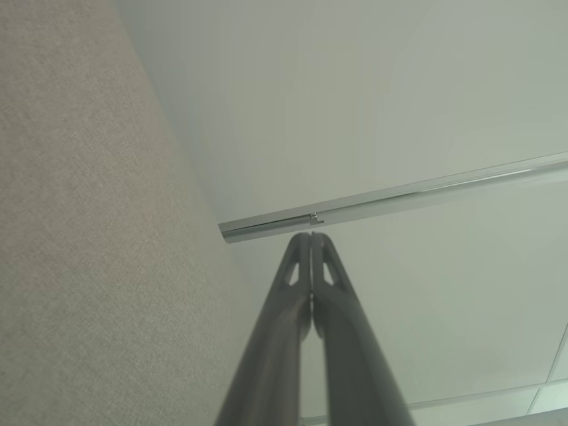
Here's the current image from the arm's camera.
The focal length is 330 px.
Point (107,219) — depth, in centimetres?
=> About 25.1 cm
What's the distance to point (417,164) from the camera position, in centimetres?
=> About 71.5 cm
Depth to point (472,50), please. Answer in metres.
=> About 0.579 m
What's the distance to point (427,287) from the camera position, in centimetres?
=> About 91.9 cm
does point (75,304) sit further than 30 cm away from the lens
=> No
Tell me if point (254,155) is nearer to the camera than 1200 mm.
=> Yes
